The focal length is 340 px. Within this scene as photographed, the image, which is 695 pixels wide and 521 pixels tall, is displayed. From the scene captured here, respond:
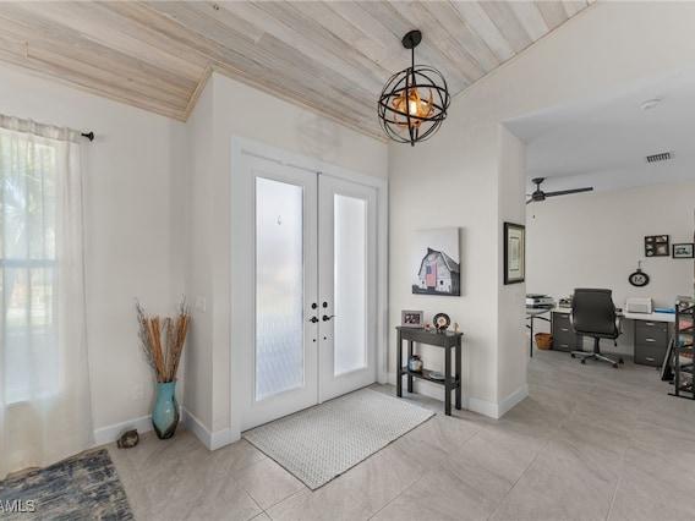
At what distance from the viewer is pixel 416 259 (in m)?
3.84

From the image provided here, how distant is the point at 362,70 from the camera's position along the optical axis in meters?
3.02

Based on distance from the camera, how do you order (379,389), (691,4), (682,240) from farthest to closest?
(682,240), (379,389), (691,4)

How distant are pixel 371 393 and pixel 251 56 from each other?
11.1 ft

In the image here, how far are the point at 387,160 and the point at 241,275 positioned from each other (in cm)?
231

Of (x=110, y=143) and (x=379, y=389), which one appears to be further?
(x=379, y=389)

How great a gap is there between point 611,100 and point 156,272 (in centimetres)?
407

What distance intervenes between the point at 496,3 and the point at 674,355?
4127mm

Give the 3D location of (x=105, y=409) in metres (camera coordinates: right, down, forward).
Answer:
(-1.94, 1.19, 2.74)

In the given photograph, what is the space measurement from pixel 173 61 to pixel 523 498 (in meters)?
3.81

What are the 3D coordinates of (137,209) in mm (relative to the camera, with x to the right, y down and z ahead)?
(-1778, -430, 2892)

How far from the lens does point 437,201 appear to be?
3690 mm

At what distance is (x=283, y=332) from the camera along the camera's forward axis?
126 inches

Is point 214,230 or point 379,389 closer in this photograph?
point 214,230

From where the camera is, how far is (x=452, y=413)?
3.31 meters

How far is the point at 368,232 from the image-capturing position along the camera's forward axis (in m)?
3.98

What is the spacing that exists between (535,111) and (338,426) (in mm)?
3273

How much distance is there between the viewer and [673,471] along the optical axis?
2395 millimetres

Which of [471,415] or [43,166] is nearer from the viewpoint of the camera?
[43,166]

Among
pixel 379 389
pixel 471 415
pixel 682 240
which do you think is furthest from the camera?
pixel 682 240

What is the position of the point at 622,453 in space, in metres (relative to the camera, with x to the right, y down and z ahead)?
(2.07, 1.45, 2.63)

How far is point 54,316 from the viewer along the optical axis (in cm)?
243

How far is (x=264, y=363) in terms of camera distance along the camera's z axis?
121 inches
